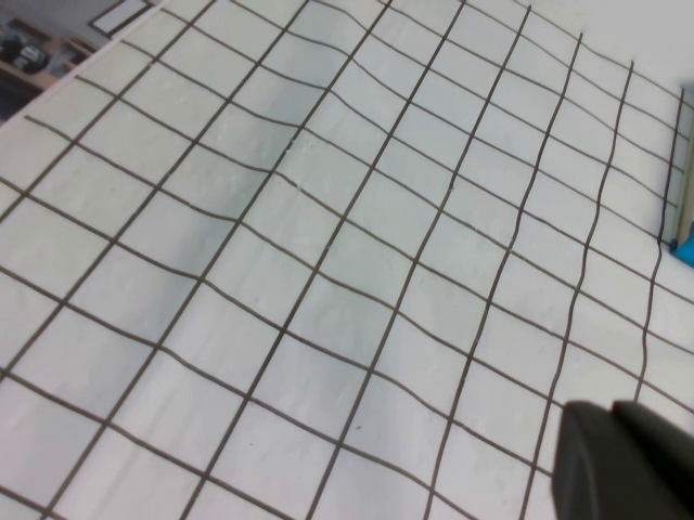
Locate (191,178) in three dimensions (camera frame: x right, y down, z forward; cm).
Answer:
(-8.3, -5.2, 35.5)

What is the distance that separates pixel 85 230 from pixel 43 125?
0.214 feet

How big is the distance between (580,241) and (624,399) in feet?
0.346

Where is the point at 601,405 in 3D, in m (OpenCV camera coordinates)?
(0.140, 0.072, 0.362)

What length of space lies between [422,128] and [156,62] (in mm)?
168

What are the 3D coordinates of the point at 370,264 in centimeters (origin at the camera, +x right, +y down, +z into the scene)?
(1.4, -0.5, 36.2)

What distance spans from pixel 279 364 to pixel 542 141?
0.853 feet

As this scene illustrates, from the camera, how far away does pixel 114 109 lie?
0.362 metres

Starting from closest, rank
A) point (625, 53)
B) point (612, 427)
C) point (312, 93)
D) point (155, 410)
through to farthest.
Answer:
point (612, 427)
point (155, 410)
point (312, 93)
point (625, 53)

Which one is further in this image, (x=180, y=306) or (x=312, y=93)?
(x=312, y=93)

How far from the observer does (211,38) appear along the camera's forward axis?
0.412m

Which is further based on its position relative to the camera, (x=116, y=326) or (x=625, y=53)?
(x=625, y=53)

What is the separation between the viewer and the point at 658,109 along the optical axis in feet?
1.708

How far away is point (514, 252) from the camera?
400 millimetres

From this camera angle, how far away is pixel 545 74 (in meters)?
0.499

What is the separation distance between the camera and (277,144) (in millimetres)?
383

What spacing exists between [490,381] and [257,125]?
0.198 metres

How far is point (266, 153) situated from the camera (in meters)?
0.378

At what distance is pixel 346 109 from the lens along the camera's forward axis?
0.415 meters

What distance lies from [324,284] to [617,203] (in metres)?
0.230

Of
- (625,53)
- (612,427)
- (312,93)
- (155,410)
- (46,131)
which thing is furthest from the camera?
(625,53)

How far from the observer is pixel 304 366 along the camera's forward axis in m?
0.321

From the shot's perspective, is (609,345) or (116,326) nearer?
(116,326)
